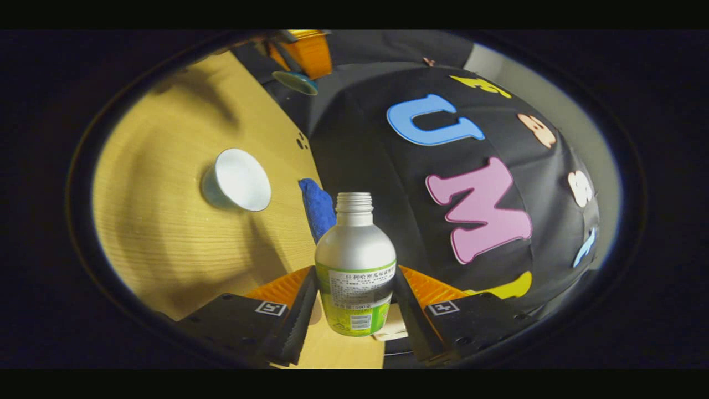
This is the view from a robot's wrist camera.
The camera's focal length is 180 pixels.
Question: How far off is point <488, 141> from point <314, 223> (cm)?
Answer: 63.9 centimeters

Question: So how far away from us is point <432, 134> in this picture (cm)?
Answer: 50.8 centimeters

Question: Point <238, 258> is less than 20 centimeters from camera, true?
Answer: yes

